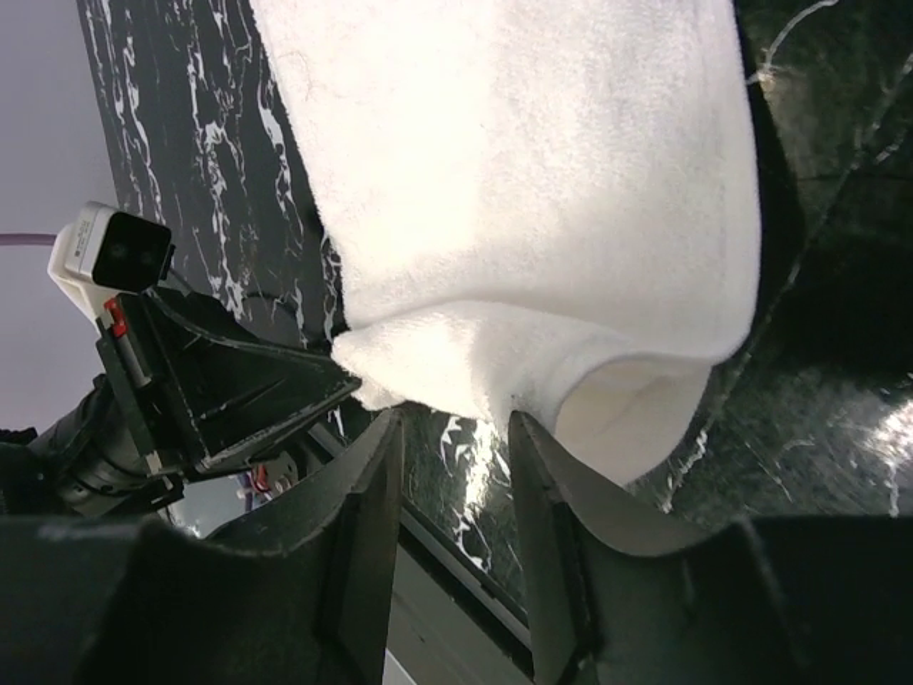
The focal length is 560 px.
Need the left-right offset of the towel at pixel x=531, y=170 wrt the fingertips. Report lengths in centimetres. right by 2.4
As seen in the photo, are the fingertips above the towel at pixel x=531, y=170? no
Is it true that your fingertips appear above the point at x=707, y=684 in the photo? yes
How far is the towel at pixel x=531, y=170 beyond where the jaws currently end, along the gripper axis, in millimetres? 74
